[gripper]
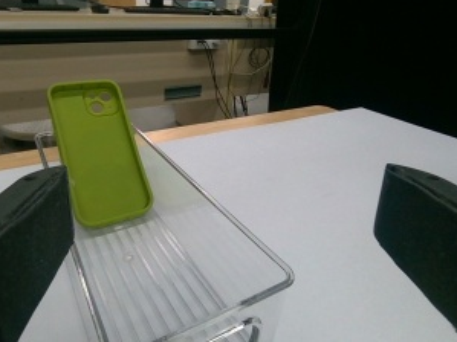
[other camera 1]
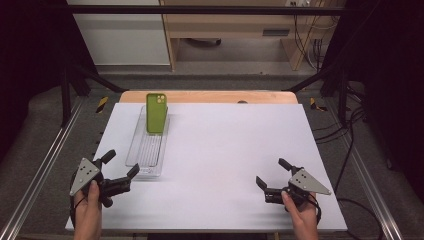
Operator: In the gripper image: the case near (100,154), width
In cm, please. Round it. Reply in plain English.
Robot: About 7 centimeters across.
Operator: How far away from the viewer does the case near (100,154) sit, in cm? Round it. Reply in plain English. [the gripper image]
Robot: Approximately 33 centimeters.
